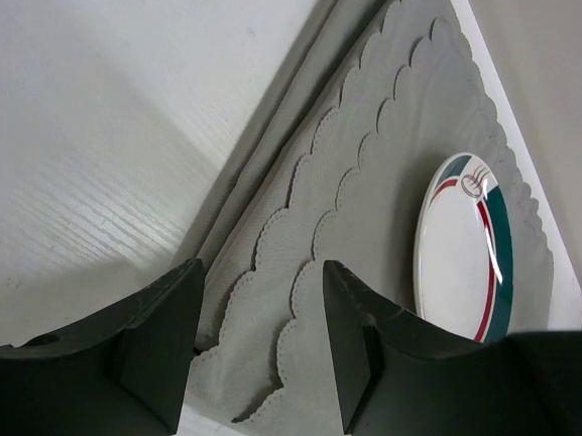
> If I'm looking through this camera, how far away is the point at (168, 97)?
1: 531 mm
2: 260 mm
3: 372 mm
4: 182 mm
4: 182 mm
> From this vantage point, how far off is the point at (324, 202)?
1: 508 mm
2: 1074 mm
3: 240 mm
3: 240 mm
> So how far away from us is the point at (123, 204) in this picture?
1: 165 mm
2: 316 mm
1: 165 mm
